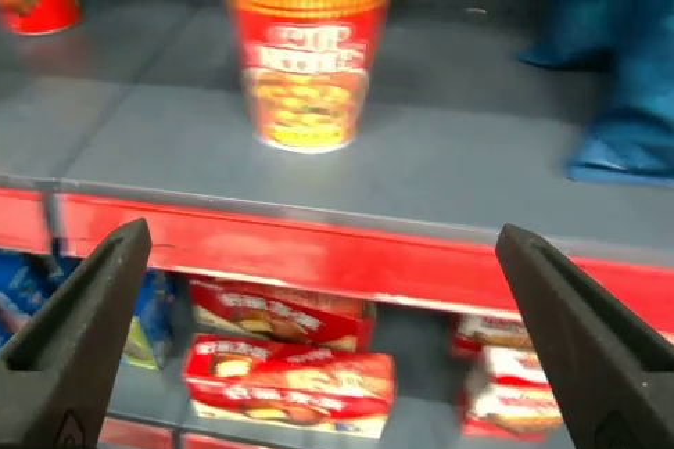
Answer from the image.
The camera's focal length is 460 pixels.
1. Where is the red chip can at <307, 39> vertically in the frame compared to the cup noodle at <307, 387>, up or down?
1) up
2) down
1)
2. When the red chip can at <307, 39> is moved over to the cup noodle at <307, 387>, does it end up farther from the camera or closer to it?
1) closer
2) farther
2)
